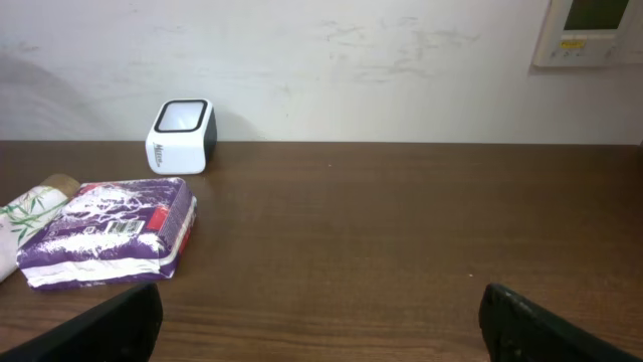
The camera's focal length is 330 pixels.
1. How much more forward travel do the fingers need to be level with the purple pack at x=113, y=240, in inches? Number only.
6.9
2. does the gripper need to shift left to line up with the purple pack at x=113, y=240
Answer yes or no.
yes
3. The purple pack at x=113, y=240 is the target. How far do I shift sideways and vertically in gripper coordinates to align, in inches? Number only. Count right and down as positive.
[-7.5, 4.1]
